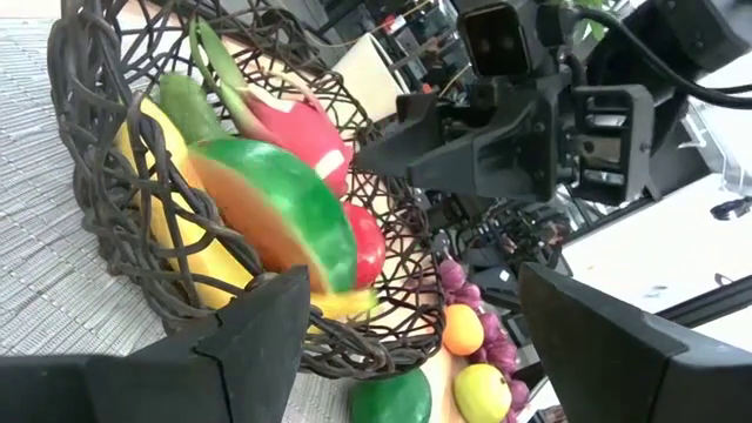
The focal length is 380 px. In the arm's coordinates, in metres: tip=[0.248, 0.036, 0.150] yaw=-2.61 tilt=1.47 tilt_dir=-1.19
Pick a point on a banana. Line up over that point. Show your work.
Banana: at (186, 232)
Going straight down, the gripper lands: below the picture
Offset right in the picture ≈ -0.042 m
Offset up in the picture ≈ 0.033 m
Picture right, in the arm's axes = (cos(yaw), sin(yaw)) = (cos(-2.61), sin(-2.61)) = (-0.862, -0.507)
Picture up, in the arm's axes = (-sin(yaw), cos(yaw)) = (0.507, -0.862)
Move = offset right * picture right + offset up * picture up = -0.042 * (-0.862, -0.507) + 0.033 * (0.507, -0.862) = (0.053, -0.007) m
Target = tip + move = (0.248, 0.036) + (0.053, -0.007) = (0.301, 0.029) m
Distance to move = sqrt(0.053^2 + (-0.007)^2) = 0.053 m
Lined up to begin with (within 0.02 m)? 0.053 >= 0.02, so no
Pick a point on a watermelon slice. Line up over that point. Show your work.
Watermelon slice: at (282, 217)
Going straight down, the gripper lands: below the picture
Offset right in the picture ≈ -0.011 m
Offset up in the picture ≈ 0.083 m
Picture right, in the arm's axes = (cos(yaw), sin(yaw)) = (cos(-2.61), sin(-2.61)) = (-0.862, -0.507)
Picture up, in the arm's axes = (-sin(yaw), cos(yaw)) = (0.507, -0.862)
Move = offset right * picture right + offset up * picture up = -0.011 * (-0.862, -0.507) + 0.083 * (0.507, -0.862) = (0.052, -0.066) m
Target = tip + move = (0.248, 0.036) + (0.052, -0.066) = (0.300, -0.030) m
Distance to move = sqrt(0.052^2 + (-0.066)^2) = 0.084 m
Lined up to begin with (within 0.02 m)? 0.084 >= 0.02, so no
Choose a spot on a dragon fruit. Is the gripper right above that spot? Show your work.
Dragon fruit: at (294, 118)
Going straight down, the gripper lands: below the picture
Offset right in the picture ≈ -0.033 m
Offset up in the picture ≈ 0.206 m
Picture right, in the arm's axes = (cos(yaw), sin(yaw)) = (cos(-2.61), sin(-2.61)) = (-0.862, -0.507)
Picture up, in the arm's axes = (-sin(yaw), cos(yaw)) = (0.507, -0.862)
Move = offset right * picture right + offset up * picture up = -0.033 * (-0.862, -0.507) + 0.206 * (0.507, -0.862) = (0.133, -0.161) m
Target = tip + move = (0.248, 0.036) + (0.133, -0.161) = (0.381, -0.125) m
Distance to move = sqrt(0.133^2 + (-0.161)^2) = 0.209 m
Lined up (within 0.02 m)? 0.209 >= 0.02, so no
